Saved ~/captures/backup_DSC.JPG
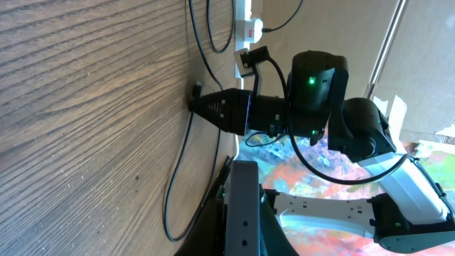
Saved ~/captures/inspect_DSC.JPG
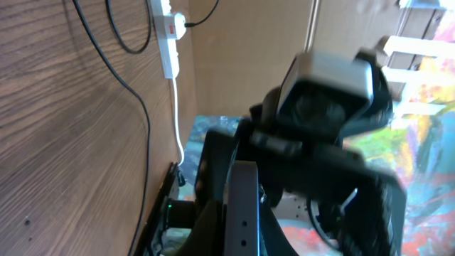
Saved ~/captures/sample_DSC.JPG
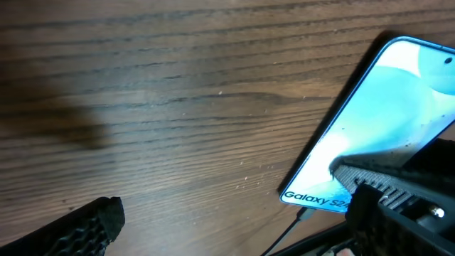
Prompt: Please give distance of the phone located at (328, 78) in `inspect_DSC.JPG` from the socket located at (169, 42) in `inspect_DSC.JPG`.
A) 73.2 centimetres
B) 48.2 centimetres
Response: B) 48.2 centimetres

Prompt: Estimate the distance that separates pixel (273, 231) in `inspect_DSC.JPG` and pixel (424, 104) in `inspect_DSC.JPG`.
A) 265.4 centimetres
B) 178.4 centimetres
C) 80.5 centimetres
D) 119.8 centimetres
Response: D) 119.8 centimetres

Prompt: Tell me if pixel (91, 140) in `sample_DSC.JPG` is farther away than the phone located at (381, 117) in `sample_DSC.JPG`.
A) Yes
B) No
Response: B) No

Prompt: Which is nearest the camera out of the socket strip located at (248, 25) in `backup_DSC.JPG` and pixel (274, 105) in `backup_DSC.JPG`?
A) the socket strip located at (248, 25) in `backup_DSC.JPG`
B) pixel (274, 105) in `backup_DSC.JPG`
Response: B) pixel (274, 105) in `backup_DSC.JPG`

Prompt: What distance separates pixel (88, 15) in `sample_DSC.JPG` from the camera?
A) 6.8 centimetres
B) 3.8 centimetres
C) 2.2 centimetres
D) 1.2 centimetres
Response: A) 6.8 centimetres

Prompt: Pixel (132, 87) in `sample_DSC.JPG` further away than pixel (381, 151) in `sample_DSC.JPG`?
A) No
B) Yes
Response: A) No

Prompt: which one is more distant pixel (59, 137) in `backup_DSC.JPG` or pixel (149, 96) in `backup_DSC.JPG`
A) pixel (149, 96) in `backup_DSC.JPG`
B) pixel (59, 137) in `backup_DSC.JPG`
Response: A) pixel (149, 96) in `backup_DSC.JPG`

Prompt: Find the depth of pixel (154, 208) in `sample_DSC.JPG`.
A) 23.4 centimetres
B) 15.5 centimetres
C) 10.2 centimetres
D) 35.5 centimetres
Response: B) 15.5 centimetres

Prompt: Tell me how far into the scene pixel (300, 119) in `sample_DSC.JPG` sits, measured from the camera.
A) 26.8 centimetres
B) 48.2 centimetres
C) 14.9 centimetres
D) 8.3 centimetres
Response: C) 14.9 centimetres

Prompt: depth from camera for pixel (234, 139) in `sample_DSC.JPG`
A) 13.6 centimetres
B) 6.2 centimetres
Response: A) 13.6 centimetres

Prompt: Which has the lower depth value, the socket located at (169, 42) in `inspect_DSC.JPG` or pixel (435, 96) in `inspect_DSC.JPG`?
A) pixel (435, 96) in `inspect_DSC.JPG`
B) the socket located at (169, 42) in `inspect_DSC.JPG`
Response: B) the socket located at (169, 42) in `inspect_DSC.JPG`

